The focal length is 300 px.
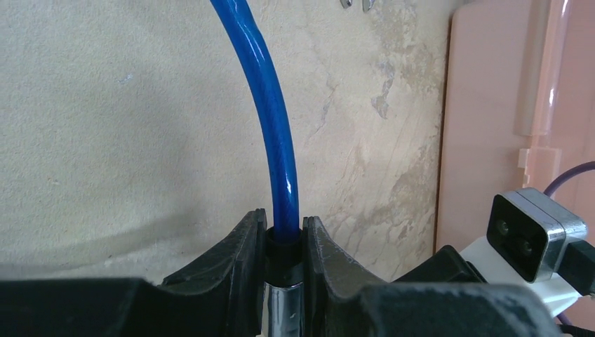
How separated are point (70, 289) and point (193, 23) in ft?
0.583

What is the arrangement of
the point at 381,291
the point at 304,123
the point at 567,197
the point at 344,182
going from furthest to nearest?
the point at 567,197, the point at 344,182, the point at 304,123, the point at 381,291

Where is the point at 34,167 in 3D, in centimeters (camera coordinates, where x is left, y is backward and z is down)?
(12.3, -13.7, -0.2)

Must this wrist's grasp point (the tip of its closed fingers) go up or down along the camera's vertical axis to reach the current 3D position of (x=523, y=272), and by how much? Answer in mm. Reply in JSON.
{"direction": "down", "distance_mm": 36}

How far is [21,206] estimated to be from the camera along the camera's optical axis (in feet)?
0.447

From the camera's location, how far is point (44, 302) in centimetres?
3.2

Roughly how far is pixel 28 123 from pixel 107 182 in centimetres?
4.2

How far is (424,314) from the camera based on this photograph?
0.103 feet

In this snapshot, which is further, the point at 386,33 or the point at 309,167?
the point at 386,33

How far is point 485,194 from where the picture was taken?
0.367 meters

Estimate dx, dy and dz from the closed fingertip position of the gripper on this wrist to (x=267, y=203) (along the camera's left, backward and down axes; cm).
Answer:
(1.8, -8.3, 0.0)

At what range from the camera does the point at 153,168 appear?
172mm

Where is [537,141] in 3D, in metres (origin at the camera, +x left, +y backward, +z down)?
(-0.249, -0.316, -0.031)

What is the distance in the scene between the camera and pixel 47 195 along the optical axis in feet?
0.465

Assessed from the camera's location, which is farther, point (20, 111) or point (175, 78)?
point (175, 78)

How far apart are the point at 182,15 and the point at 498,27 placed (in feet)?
1.101

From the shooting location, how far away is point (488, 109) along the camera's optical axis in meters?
0.350

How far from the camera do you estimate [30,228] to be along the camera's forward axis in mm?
139

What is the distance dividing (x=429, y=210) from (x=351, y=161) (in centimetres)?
19.5

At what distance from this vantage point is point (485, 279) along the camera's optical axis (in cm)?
19.1

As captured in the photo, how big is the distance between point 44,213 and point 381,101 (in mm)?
280

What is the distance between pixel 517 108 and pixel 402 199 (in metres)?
0.158

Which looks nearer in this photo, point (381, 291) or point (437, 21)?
point (381, 291)

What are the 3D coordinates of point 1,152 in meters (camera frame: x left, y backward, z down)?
(0.130, -0.129, -0.008)

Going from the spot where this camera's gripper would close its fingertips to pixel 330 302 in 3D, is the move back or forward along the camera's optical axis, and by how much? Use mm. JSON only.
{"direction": "back", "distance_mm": 116}

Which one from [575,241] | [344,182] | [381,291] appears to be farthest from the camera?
[344,182]

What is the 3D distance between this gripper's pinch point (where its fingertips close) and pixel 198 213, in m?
0.075
